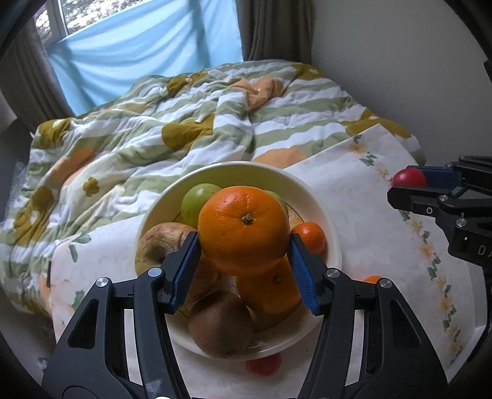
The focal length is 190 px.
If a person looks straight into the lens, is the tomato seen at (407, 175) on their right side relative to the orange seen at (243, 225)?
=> no
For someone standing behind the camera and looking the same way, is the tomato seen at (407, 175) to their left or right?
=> right
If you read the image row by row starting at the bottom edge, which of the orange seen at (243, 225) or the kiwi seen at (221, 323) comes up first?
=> the kiwi
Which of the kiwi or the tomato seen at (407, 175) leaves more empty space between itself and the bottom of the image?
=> the tomato
